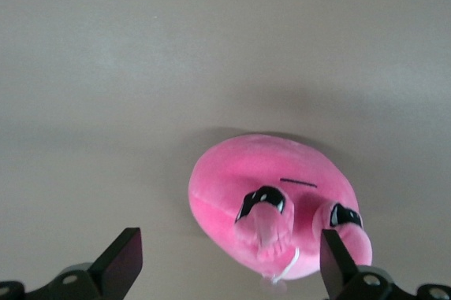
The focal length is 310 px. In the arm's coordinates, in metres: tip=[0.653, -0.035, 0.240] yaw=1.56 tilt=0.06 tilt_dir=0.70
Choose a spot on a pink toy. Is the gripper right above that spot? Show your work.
Pink toy: at (266, 193)
Spot straight below the gripper: (233, 180)
Error right in the picture ~ 0.027 m
Error up in the picture ~ 0.001 m
Picture right, in the arm's axes = (cos(yaw), sin(yaw)) = (cos(1.56), sin(1.56)) = (0.011, 1.000)
Picture up, in the arm's axes = (-sin(yaw), cos(yaw)) = (-1.000, 0.011)
Move = error right * picture right + error up * picture up = 0.027 * (0.011, 1.000) + 0.001 * (-1.000, 0.011) = (-0.001, 0.027) m
Target = tip + move = (0.653, -0.035) + (-0.001, 0.027) = (0.652, -0.008) m
Length of the move = sqrt((-0.001)**2 + 0.027**2) = 0.027 m
Lined up (within 0.02 m)? 0.027 >= 0.02, so no
